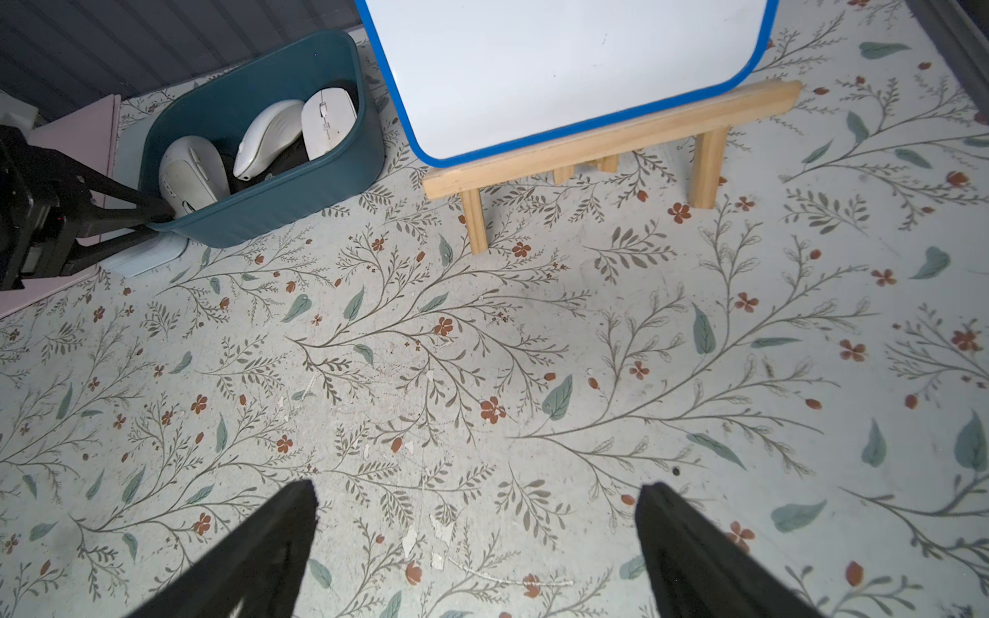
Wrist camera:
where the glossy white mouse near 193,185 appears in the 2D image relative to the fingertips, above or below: above
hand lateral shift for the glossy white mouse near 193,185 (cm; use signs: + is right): -28
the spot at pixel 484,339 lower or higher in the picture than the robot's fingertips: higher
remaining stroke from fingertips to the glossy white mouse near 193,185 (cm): 28
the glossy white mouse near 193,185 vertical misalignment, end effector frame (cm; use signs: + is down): -3
